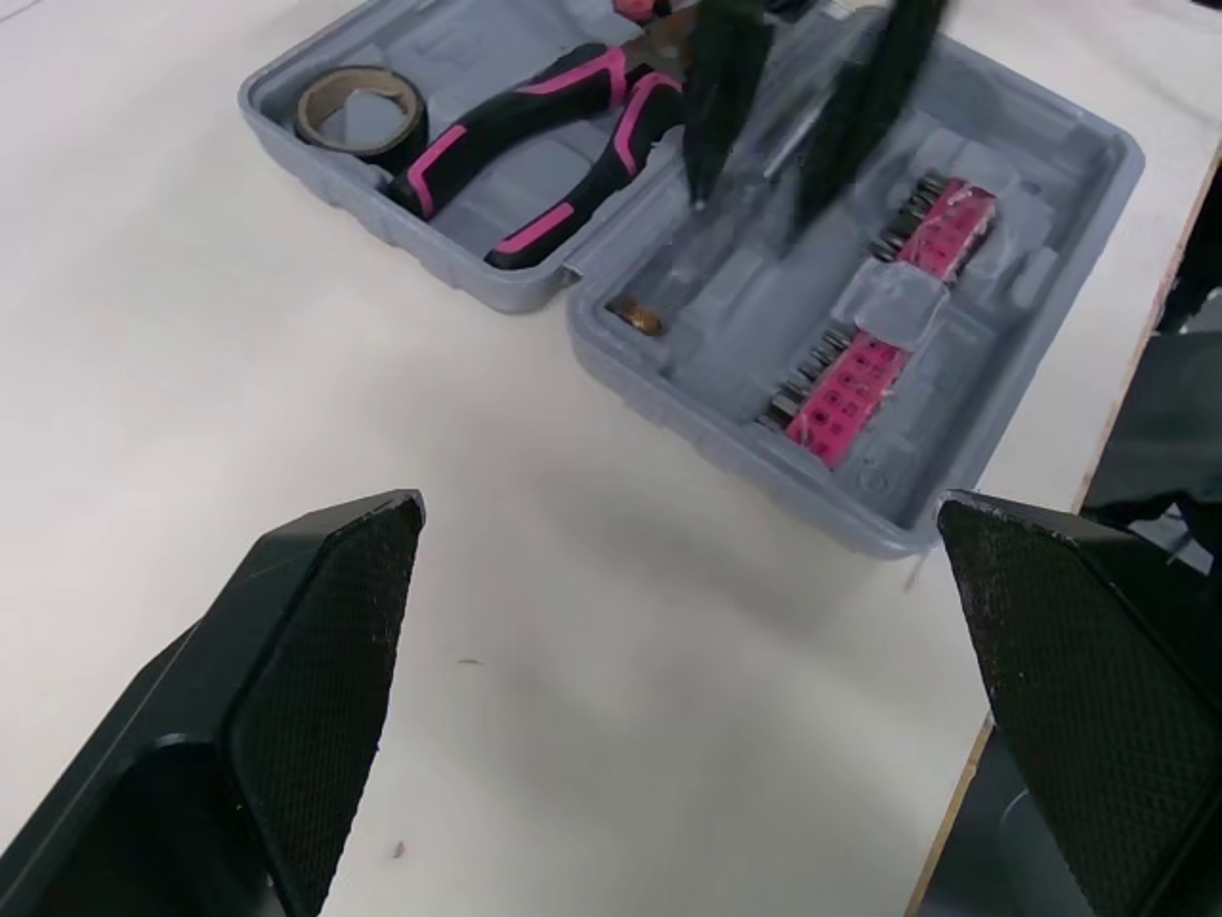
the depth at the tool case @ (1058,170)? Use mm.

268 mm

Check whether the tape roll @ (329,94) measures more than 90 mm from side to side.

No

